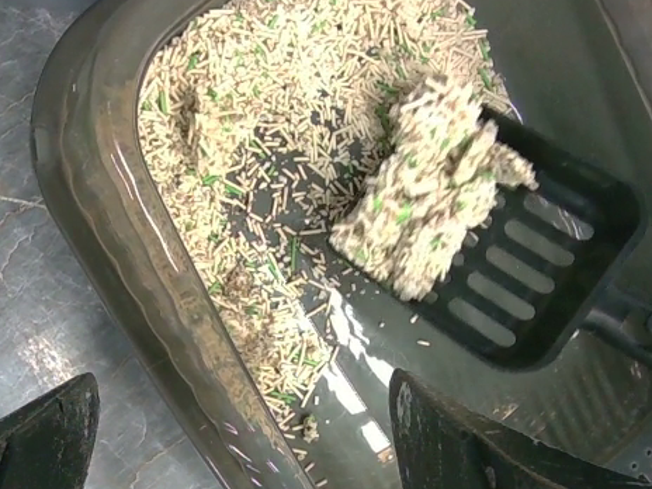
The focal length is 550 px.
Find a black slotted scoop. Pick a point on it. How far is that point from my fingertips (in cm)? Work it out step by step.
Where the fingertips would meet: pixel (241, 389), depth ≈ 14.9 cm
Black slotted scoop: pixel (527, 281), depth ≈ 25.6 cm
Ahead = object depth − fingertip depth = 25.6 − 14.9 = 10.7 cm
Right of the fingertips ≈ 13.2 cm
Down from the fingertips ≈ -3.6 cm
Distance = √(ahead² + right² + down²) = √(10.7² + 13.2² + (-3.6)²) = 17.4 cm
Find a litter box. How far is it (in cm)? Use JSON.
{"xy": [568, 41], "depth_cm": 25.4}
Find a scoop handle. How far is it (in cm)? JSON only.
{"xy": [649, 333], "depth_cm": 22.4}
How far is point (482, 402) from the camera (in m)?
0.32
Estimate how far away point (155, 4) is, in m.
0.16
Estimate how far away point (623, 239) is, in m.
0.24
